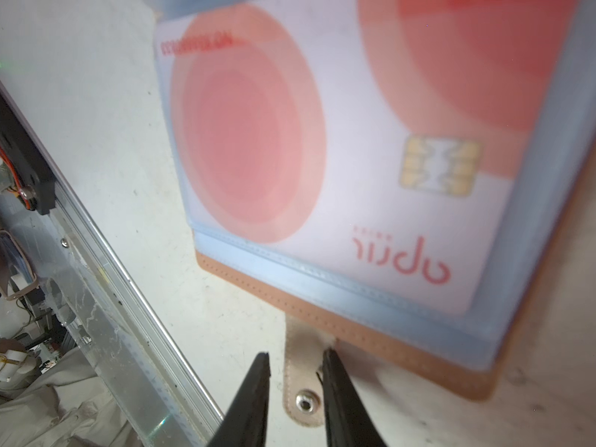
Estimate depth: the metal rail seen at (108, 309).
It's 9.9 inches away.

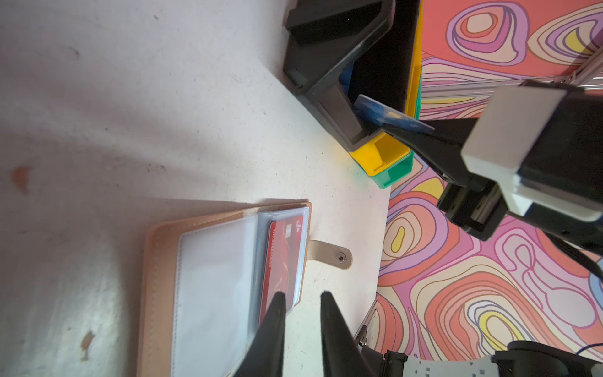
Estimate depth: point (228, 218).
It's 5.0 inches away.

